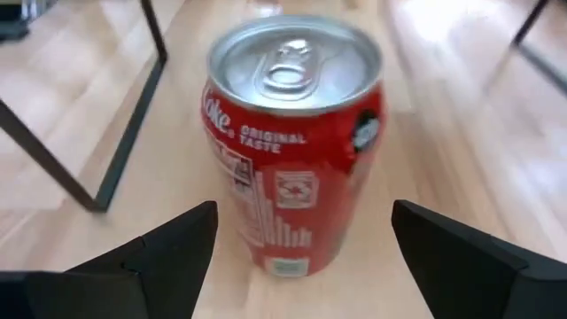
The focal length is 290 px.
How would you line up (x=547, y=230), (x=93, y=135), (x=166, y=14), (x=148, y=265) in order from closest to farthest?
(x=148, y=265) < (x=547, y=230) < (x=93, y=135) < (x=166, y=14)

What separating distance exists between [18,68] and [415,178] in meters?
0.393

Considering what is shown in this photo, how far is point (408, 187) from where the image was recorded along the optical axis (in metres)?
0.200

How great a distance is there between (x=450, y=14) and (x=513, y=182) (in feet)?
0.872

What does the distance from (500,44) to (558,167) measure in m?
0.178

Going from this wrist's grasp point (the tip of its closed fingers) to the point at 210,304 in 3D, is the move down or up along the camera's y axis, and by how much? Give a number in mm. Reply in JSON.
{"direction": "down", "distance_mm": 59}

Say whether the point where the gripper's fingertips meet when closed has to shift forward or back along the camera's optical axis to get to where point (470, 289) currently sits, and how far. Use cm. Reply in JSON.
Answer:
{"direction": "back", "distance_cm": 4.1}

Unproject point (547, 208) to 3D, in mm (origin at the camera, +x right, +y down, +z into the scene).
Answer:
(178, 32, 189)

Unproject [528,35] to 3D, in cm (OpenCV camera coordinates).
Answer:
(28.8, -14.5, 32.8)

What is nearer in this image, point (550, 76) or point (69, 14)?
point (550, 76)

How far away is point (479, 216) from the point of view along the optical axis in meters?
0.186

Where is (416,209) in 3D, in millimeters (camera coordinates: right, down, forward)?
(44, 16, 92)

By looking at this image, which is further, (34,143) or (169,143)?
(169,143)

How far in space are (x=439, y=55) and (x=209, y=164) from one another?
0.882ft

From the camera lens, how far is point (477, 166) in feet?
0.693

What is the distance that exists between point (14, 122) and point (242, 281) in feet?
0.471

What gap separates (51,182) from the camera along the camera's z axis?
203mm

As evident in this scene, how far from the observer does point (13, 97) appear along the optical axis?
261mm

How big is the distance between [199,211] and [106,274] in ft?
0.133

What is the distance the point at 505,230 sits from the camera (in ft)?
0.589

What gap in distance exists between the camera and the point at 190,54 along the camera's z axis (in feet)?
1.006

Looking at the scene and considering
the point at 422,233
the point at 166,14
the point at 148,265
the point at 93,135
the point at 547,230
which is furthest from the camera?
the point at 166,14

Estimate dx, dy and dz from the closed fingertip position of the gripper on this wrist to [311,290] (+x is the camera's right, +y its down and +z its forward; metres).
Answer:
(0.006, 0.054, 0.049)

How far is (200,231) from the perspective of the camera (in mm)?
89

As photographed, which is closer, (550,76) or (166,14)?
(550,76)

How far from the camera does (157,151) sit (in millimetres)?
220

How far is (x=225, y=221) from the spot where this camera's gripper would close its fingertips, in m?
0.091
